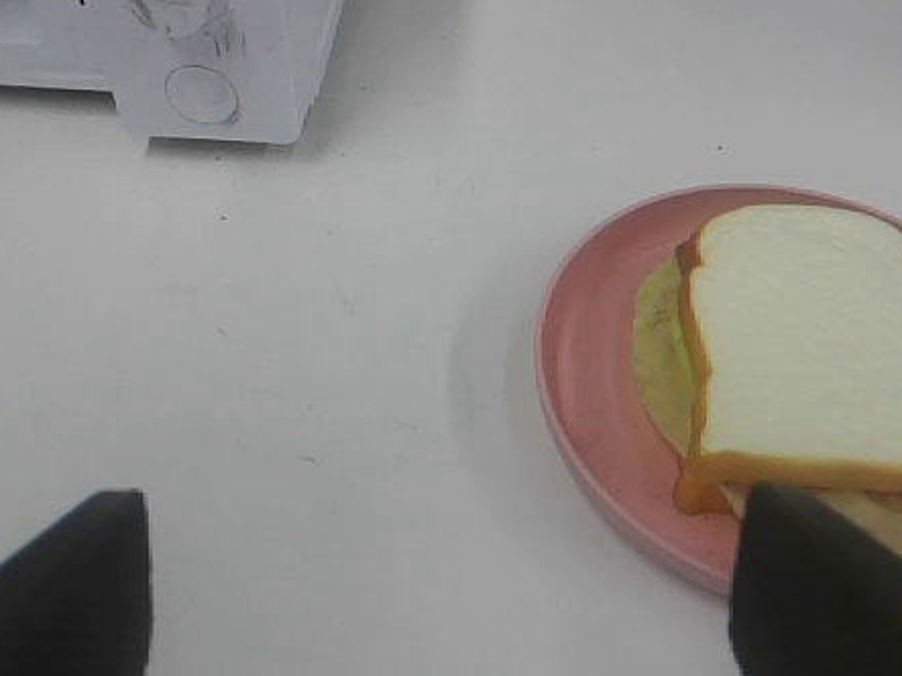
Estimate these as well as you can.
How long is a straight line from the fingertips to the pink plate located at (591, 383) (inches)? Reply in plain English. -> From the end effector fingertips to the pink plate located at (591, 383) it is 12.7 inches.
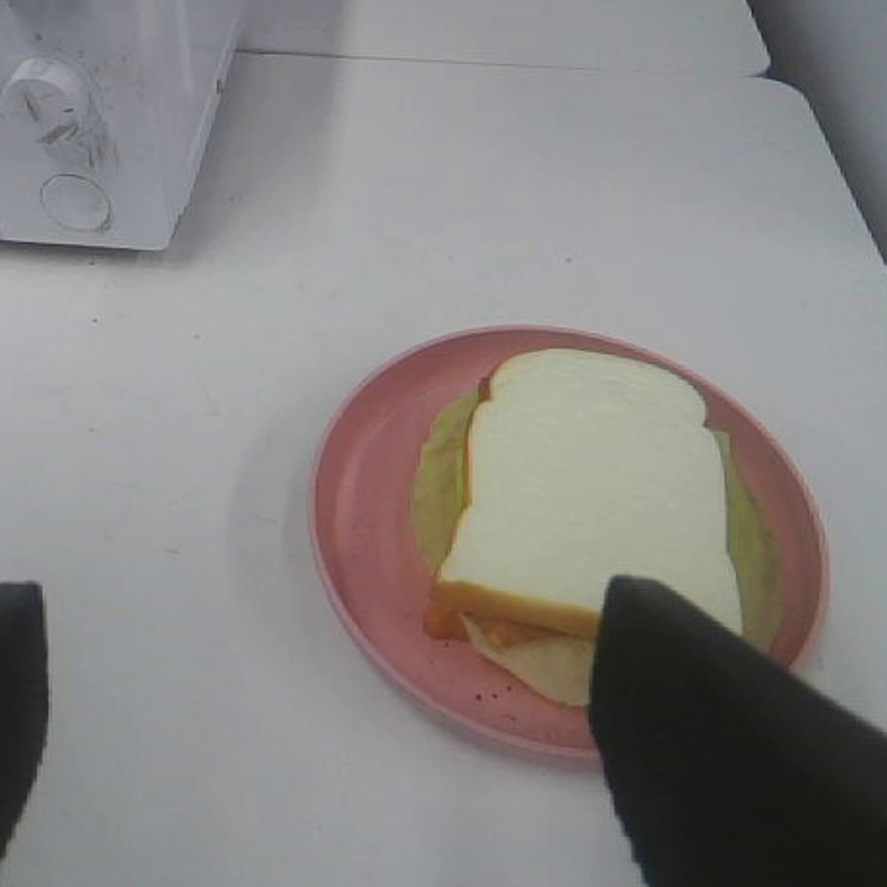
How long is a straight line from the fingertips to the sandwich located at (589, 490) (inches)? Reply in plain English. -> From the end effector fingertips to the sandwich located at (589, 490) it is 11.0 inches.
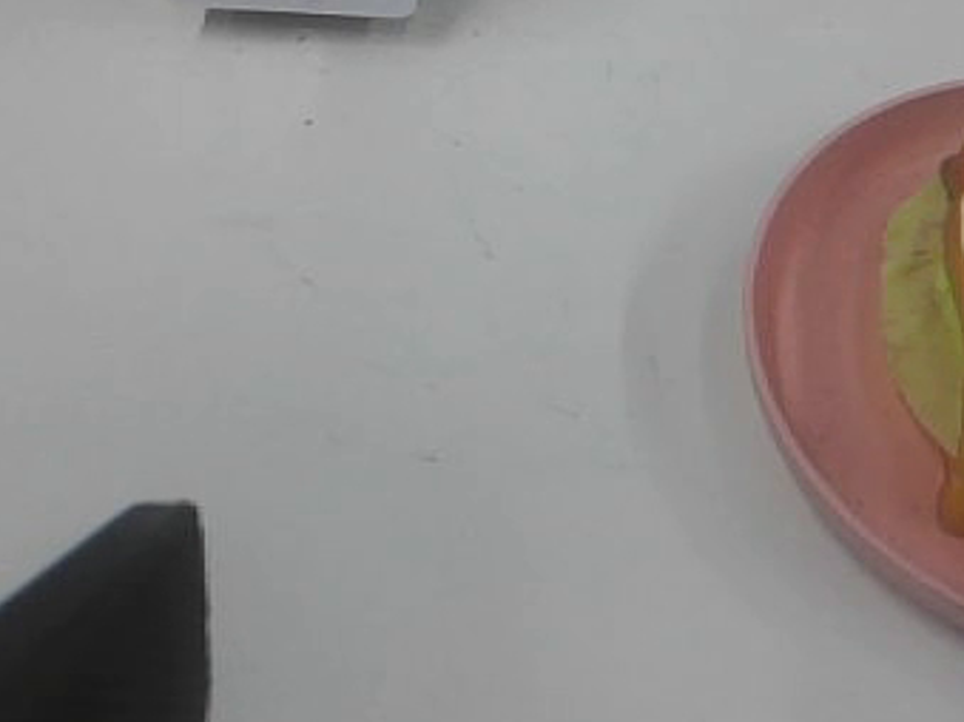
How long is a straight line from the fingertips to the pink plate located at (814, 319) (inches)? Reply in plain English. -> From the end effector fingertips to the pink plate located at (814, 319) it is 13.0 inches.
